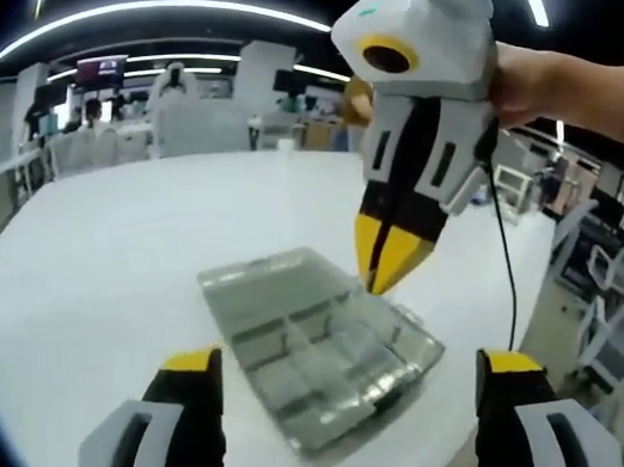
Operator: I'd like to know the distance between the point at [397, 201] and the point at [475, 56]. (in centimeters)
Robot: 9.7 centimeters.
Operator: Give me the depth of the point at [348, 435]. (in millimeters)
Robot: 162 millimeters.
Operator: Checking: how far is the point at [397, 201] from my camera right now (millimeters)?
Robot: 148 millimeters.
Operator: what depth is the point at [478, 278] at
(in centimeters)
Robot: 39.4 centimeters.
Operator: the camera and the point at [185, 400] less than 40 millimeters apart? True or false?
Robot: False.
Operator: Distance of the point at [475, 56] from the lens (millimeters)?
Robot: 75 millimeters.
